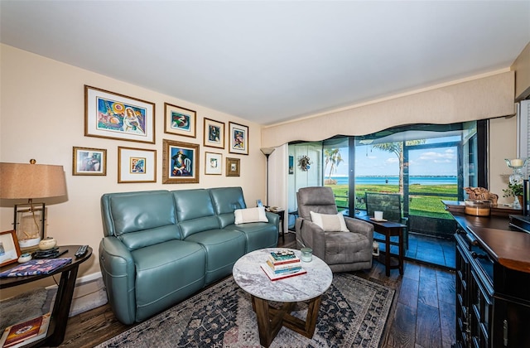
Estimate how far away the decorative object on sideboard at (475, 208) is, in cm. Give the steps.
Edge pixels: (464, 207), (490, 208)
Physical size ≈ 20.7 cm
Size in pixels = √((490 - 464)² + (208 - 207)²) = 26 px
Focal length ≈ 190 px
Distance from the camera = focal length · physical size / size in pixels = 190 · 20.7 / 26 = 151.3 cm
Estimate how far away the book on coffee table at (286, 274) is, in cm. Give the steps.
Edge pixels: (260, 266), (306, 273)
Physical size ≈ 37.5 cm
Size in pixels = √((306 - 260)² + (273 - 266)²) = 47 px
Distance from the camera = focal length · physical size / size in pixels = 190 · 37.5 / 47 = 151.6 cm
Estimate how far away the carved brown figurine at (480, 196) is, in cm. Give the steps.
Edge pixels: (464, 190), (498, 198)
Physical size ≈ 30.4 cm
Size in pixels = √((498 - 464)² + (198 - 190)²) = 35 px
Distance from the camera = focal length · physical size / size in pixels = 190 · 30.4 / 35 = 165.0 cm
